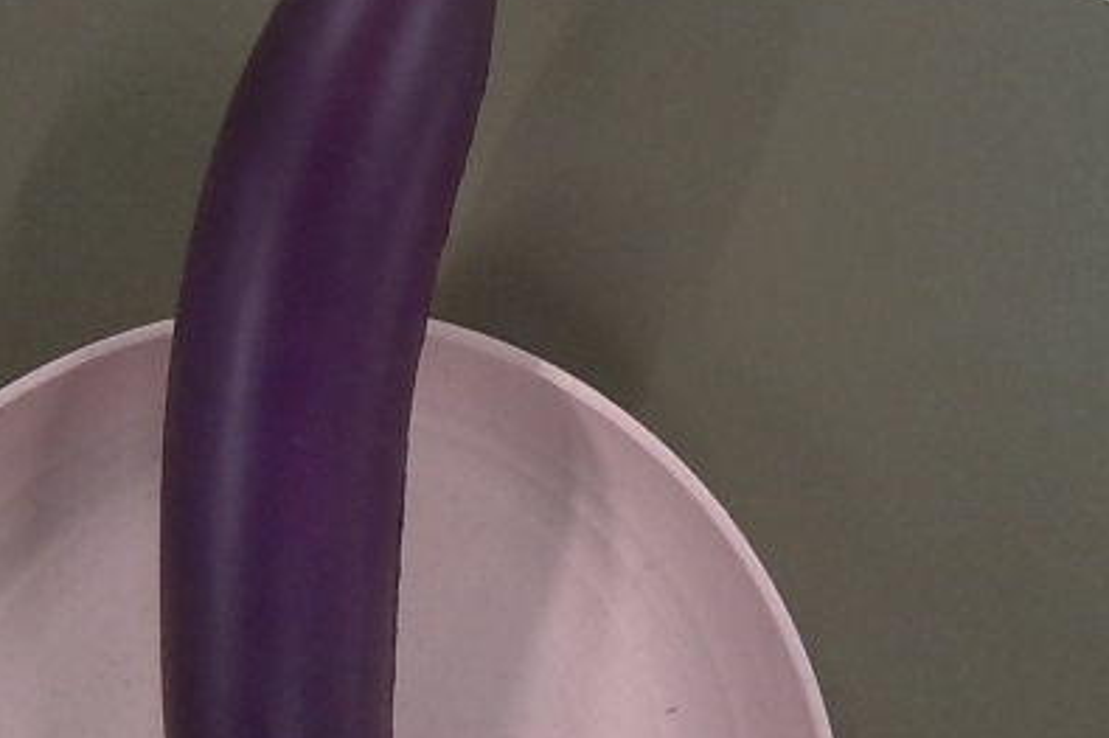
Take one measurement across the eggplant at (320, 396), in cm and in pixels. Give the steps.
True span ~ 3.8 cm
Edges: (171, 379), (408, 406)
Span in the image = sqrt((408 - 171)**2 + (406 - 379)**2) = 239 px
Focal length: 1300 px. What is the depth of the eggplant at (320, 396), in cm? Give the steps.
Depth = focal length * true span / span in the image = 1300 * 3.8 / 239 = 20.7 cm
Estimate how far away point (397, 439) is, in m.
0.217
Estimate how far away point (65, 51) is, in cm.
27.7
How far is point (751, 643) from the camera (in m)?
0.247
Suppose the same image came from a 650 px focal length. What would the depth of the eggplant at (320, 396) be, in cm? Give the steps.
Depth = focal length * true span / span in the image = 650 * 3.8 / 239 = 10.3 cm
